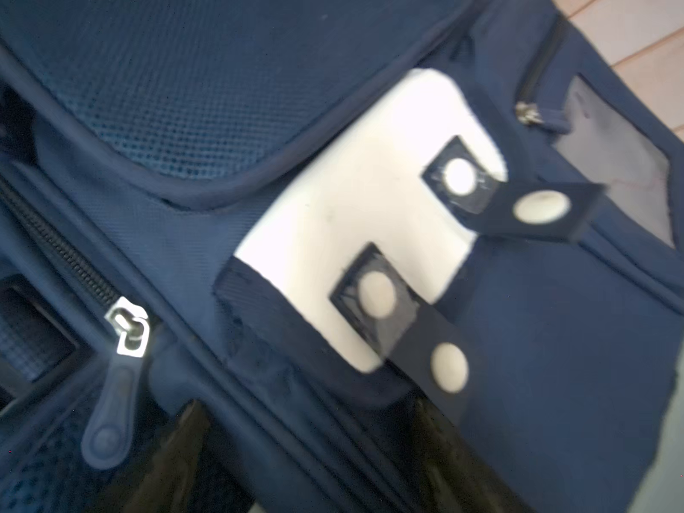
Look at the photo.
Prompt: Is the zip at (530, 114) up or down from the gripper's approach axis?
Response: up

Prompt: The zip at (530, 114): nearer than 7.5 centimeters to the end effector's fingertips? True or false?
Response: false

